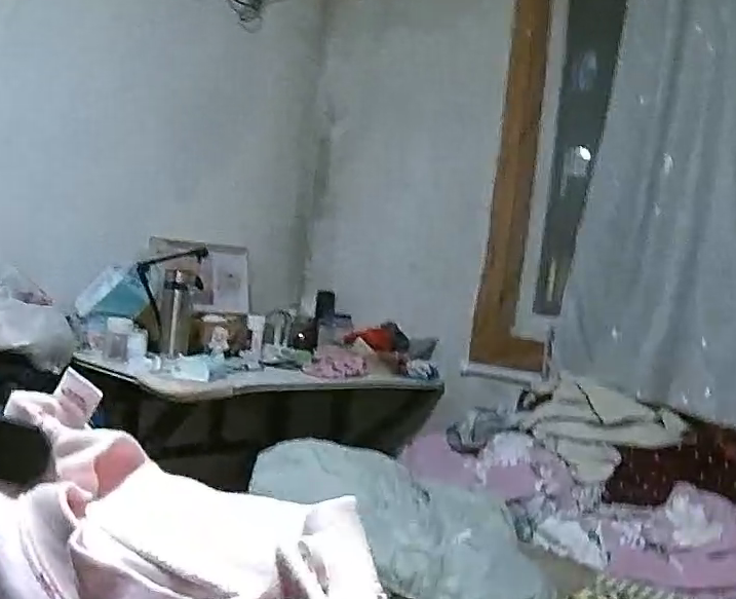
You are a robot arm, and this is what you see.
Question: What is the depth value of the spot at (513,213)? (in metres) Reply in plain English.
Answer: About 2.16m.

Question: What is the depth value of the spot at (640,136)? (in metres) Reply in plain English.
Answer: About 1.83m.

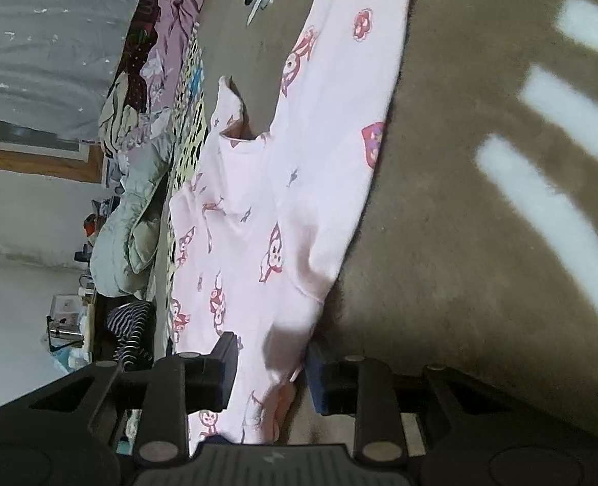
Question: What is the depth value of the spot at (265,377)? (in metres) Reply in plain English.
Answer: About 0.16m.

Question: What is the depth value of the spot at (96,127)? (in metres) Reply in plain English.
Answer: About 1.63m.

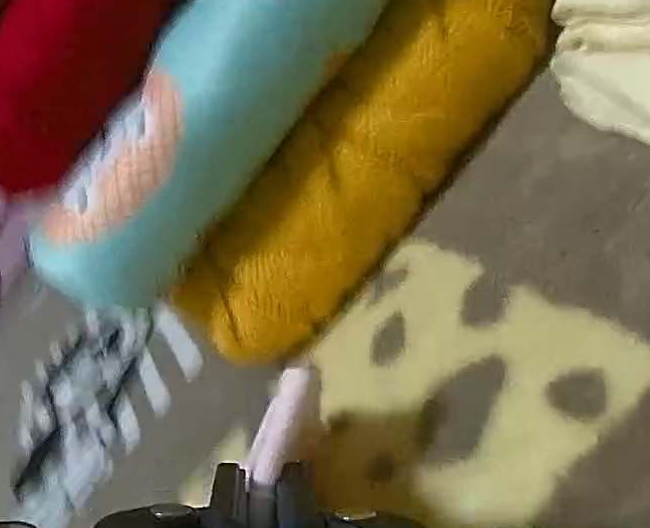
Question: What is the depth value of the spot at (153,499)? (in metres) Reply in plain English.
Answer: About 0.27m.

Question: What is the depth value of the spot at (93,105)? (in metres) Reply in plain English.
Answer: About 0.21m.

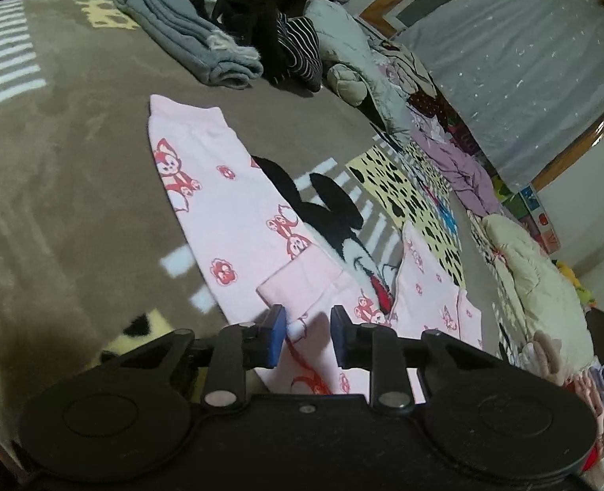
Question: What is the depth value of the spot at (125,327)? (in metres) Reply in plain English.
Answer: About 0.11m.

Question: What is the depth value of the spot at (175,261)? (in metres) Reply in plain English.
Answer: About 0.15m.

